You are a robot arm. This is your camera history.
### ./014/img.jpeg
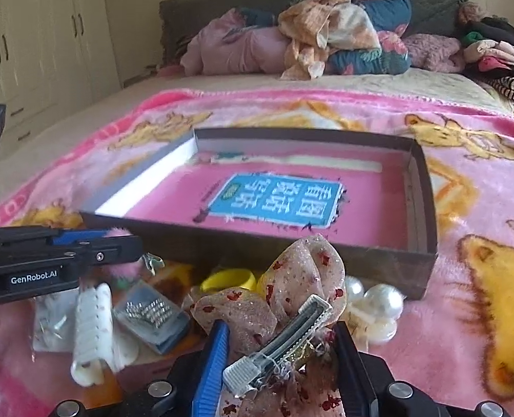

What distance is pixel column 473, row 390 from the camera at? 4.6 inches
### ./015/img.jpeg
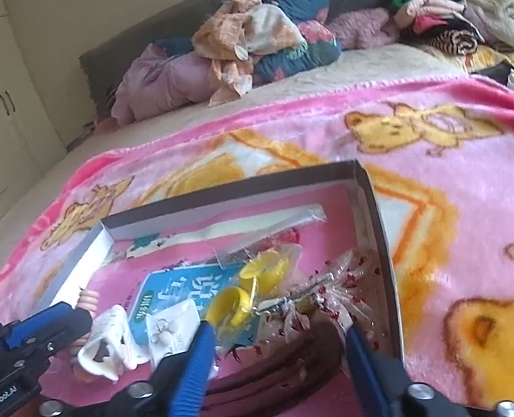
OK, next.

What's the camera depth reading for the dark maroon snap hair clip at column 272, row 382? 5.7 inches
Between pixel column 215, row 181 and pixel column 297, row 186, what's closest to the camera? pixel column 297, row 186
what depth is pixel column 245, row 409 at 5.5 inches
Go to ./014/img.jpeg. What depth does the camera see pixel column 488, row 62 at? 43.5 inches
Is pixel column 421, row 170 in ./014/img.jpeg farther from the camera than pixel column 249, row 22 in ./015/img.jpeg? no
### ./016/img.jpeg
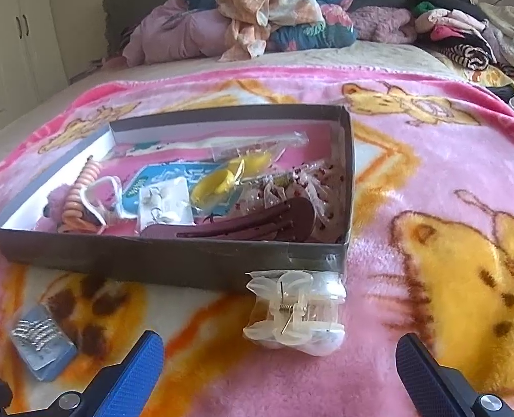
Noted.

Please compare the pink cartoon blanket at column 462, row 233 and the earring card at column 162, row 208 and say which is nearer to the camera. the pink cartoon blanket
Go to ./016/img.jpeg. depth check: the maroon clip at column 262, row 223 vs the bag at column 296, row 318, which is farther the maroon clip
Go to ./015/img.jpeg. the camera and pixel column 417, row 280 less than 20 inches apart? yes
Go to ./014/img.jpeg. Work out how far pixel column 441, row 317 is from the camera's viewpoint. 6.4 inches
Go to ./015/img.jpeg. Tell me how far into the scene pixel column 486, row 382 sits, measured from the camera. 4.1 inches
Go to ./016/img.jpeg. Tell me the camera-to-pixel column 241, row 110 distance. 13.6 inches
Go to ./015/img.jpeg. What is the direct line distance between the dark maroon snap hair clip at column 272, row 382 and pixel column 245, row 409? 0.8 inches
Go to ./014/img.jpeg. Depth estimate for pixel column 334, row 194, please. 12.0 inches
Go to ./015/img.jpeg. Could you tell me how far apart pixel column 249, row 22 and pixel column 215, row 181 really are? 34.4 inches
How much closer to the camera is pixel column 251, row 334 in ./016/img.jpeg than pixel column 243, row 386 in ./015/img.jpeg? 0.9 inches
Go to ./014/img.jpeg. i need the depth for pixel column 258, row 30 48.4 inches
